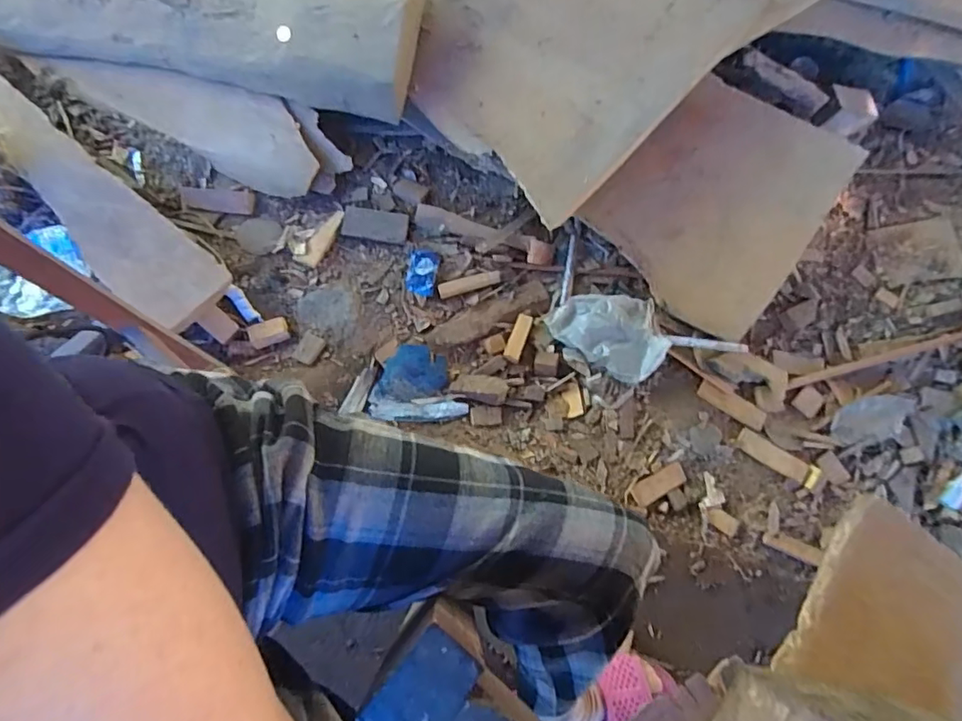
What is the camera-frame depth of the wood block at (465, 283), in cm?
118.0
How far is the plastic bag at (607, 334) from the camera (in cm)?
113.1
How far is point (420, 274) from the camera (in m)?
1.183
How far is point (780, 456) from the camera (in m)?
1.081
